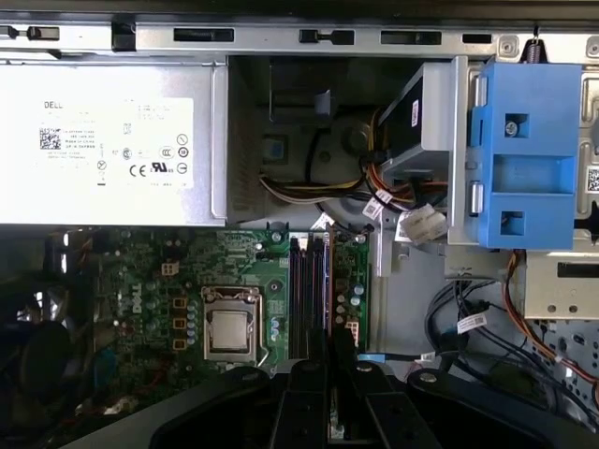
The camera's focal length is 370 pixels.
### What's the depth of the spot at pixel <339, 277> in this frame?
0.319 m

### Which is the more distant of the spot at pixel <387, 313> and the spot at pixel <329, 20>?
The spot at pixel <387, 313>

### So how far away from us is the spot at pixel <479, 69> in this picture?
0.168 m

### The spot at pixel <512, 267> or the spot at pixel <218, 339>, which one's closer?
The spot at pixel <512, 267>

### For this image, determine the depth of the spot at pixel <415, 170>.
0.257 m

### Please estimate how far the spot at pixel <512, 267> lies from the spot at pixel <387, 313>.
0.114 m

### How far apart, point to point, are the spot at pixel <339, 277> and the spot at pixel <329, 20>?
0.208 m

